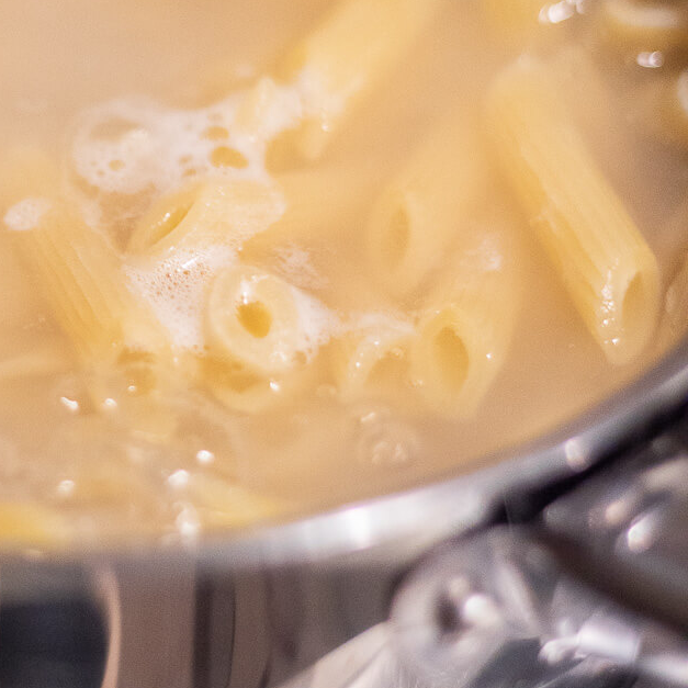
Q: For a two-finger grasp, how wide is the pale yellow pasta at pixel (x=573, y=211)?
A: That'd be about 1.2 centimeters.
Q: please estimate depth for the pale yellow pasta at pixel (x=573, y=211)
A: Its depth is about 31.3 centimeters.
